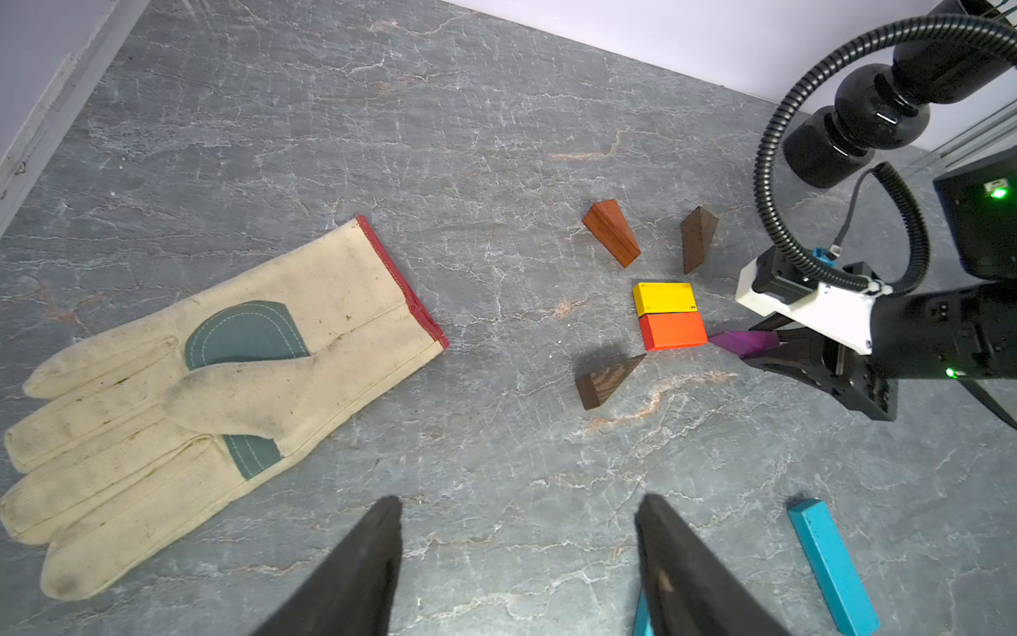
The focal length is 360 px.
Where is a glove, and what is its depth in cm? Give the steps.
Position in the image: (203, 396)
Opposite edges: (147, 316), (258, 485)
Size in the image = √((258 - 147)² + (485 - 316)²) = 202 px
Physical size ≈ 13.3 cm
Depth = focal length × physical size / size in the image = 360 × 13.3 / 202 = 23.7 cm
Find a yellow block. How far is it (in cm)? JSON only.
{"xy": [658, 297], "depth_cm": 34.5}
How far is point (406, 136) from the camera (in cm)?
35.6
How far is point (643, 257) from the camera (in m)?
0.376
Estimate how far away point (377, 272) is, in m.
0.288
